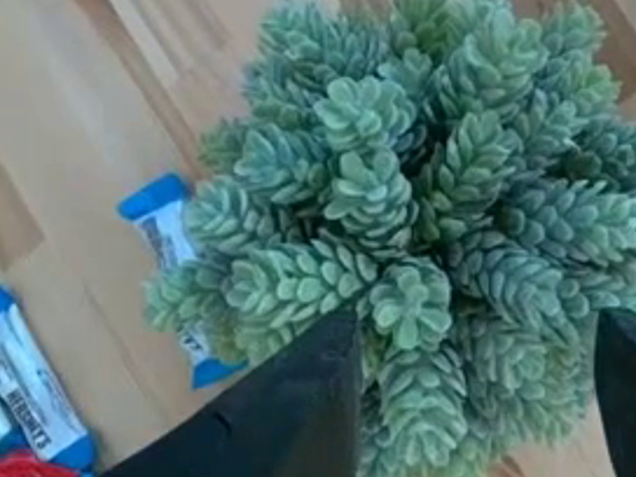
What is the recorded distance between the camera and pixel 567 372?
0.629 feet

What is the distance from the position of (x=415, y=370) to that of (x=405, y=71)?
7.3 cm

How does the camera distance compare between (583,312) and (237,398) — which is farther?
(583,312)

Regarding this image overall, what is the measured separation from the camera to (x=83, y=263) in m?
0.373

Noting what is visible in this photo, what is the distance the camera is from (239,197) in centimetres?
18.6

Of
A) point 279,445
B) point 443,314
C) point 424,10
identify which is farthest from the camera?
point 424,10

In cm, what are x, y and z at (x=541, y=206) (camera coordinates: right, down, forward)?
(5.4, -0.8, 17.8)

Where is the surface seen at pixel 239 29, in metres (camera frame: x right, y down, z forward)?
(-0.032, -0.090, 0.329)

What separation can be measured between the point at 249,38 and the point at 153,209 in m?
0.085

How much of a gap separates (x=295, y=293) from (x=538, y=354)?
61mm

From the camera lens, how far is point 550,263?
18.0 cm

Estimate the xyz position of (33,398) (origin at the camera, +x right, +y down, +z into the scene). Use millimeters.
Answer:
(-131, 74, 377)

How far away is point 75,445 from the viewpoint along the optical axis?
375mm

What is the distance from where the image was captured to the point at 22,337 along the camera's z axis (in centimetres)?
38.3

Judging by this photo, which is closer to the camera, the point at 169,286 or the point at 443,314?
the point at 443,314

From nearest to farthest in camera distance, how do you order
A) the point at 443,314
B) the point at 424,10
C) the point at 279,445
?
the point at 279,445 → the point at 443,314 → the point at 424,10

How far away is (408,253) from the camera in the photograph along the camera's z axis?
0.183 meters

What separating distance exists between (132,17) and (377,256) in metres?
0.219

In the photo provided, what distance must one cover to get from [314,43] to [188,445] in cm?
14.7

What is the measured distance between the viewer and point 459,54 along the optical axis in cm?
17.1

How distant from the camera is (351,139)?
6.73 inches

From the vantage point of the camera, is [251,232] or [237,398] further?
[251,232]

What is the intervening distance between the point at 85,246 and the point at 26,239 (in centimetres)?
3.3
